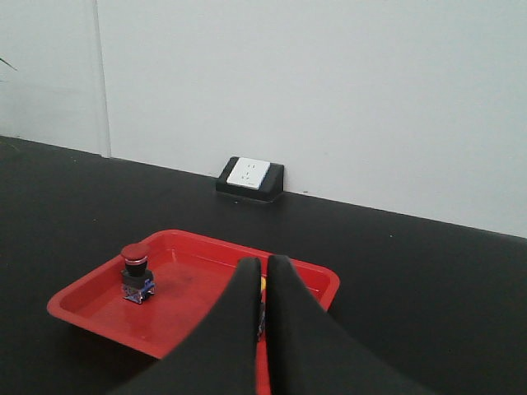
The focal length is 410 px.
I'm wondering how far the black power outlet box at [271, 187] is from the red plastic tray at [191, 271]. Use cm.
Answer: 35.3cm or so.
